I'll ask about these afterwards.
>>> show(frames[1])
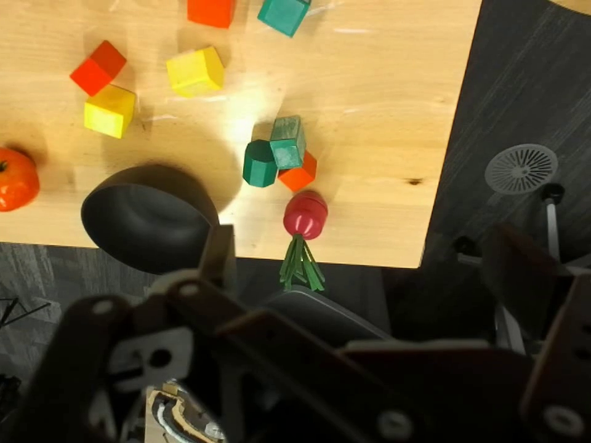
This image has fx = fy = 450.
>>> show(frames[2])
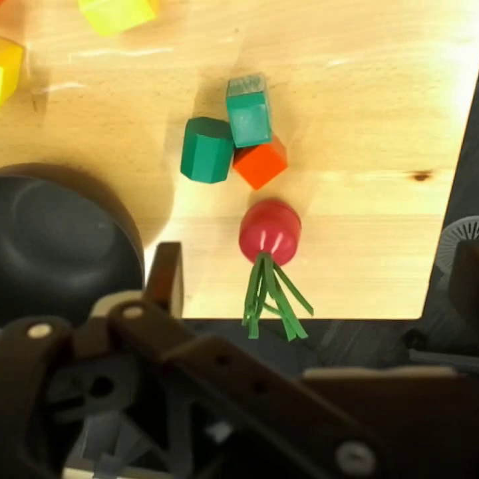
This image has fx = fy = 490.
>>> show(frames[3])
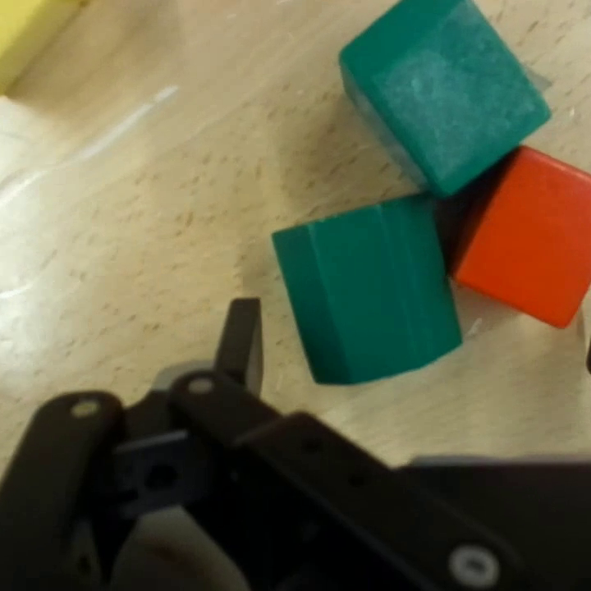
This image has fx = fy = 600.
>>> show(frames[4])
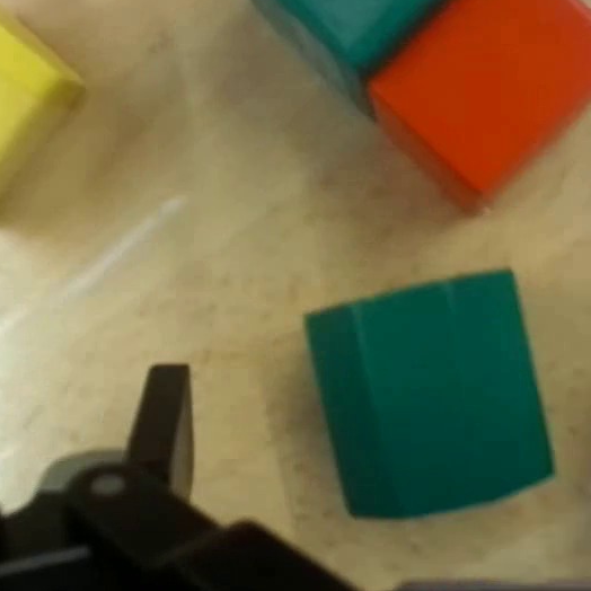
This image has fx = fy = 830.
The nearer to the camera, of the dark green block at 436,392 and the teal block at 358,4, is the teal block.
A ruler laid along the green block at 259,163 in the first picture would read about 5.2 cm.
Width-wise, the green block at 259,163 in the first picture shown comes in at 3.4 cm.
